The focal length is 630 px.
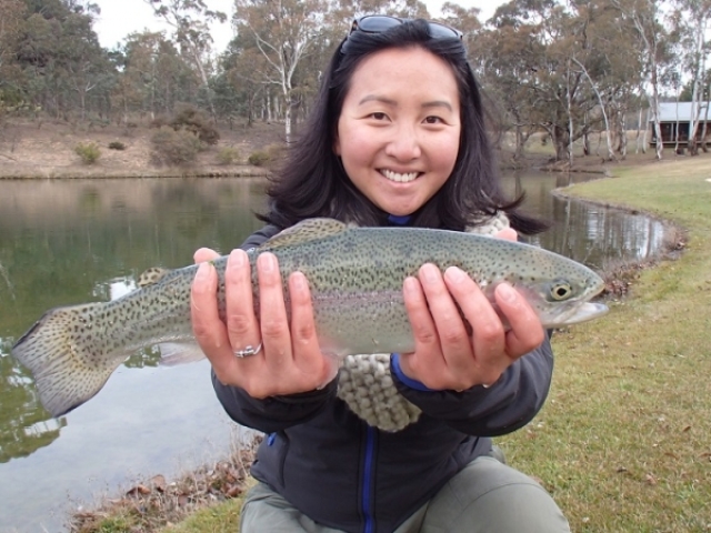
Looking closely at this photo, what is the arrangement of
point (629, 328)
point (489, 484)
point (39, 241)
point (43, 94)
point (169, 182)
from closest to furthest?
point (489, 484) < point (629, 328) < point (39, 241) < point (169, 182) < point (43, 94)

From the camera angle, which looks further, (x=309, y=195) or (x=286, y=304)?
(x=309, y=195)

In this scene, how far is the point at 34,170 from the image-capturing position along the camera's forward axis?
4591 cm

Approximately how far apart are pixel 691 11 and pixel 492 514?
5789 centimetres

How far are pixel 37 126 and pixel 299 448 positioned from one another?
61.0 metres

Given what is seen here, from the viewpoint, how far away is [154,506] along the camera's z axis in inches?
224

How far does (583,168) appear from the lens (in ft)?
176

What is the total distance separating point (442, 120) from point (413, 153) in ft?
0.83

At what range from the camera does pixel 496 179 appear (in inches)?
146

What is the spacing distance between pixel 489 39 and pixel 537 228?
59.0m

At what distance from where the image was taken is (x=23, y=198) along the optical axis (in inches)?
1214

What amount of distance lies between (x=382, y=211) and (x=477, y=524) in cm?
165

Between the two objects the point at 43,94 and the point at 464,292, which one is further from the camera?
the point at 43,94

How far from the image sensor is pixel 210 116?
6681 cm

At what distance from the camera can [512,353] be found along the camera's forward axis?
2.49 m

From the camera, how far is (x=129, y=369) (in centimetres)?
927

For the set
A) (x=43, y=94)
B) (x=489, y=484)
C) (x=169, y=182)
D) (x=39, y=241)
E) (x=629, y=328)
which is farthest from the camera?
(x=43, y=94)

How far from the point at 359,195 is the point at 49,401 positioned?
1.83m

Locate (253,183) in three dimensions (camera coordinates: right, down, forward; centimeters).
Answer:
(-716, -583, 4456)

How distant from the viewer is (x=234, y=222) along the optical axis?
22.8m

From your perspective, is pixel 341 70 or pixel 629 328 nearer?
pixel 341 70

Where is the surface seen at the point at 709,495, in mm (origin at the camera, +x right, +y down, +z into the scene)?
(2452, 1590, 4387)

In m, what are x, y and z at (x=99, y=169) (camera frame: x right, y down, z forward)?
(-19.70, -7.48, 48.69)
